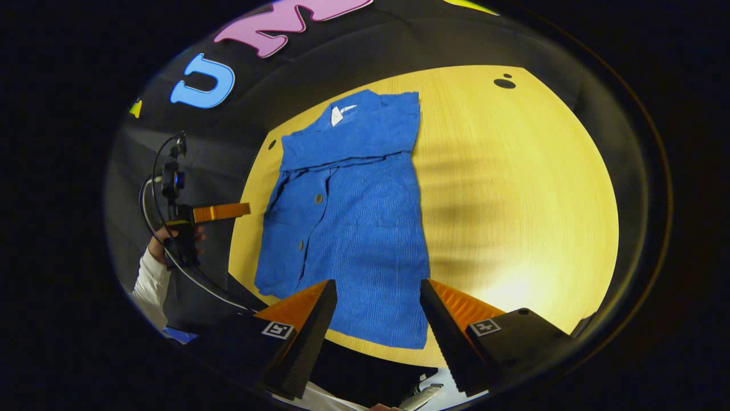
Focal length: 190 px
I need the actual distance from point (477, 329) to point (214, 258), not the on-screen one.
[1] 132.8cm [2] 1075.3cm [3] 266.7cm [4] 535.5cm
1

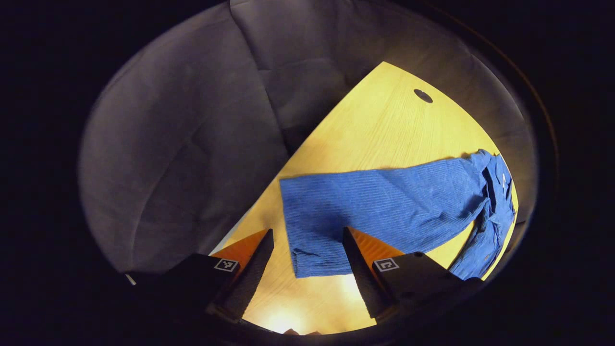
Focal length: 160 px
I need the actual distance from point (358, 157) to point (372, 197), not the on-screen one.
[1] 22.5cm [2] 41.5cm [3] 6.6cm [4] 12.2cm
3

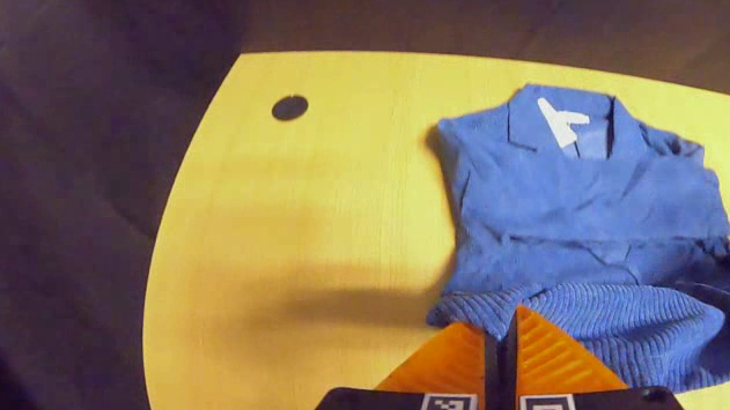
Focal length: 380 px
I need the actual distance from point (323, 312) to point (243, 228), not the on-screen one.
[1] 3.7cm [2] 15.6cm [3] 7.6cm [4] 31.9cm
2

